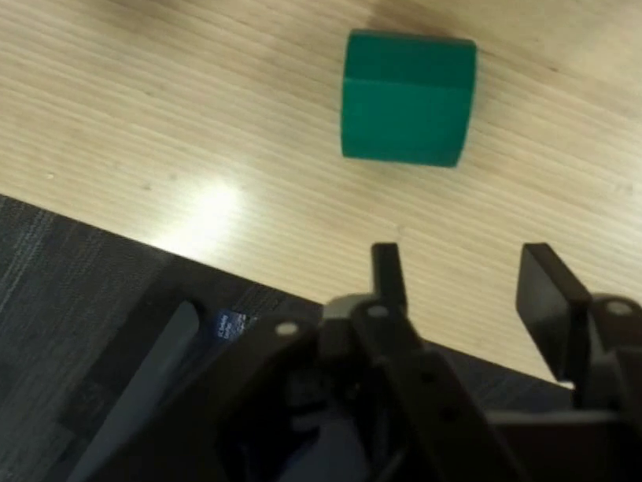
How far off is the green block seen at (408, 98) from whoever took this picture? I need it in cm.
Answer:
16.2 centimeters
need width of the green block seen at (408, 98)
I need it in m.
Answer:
0.037 meters
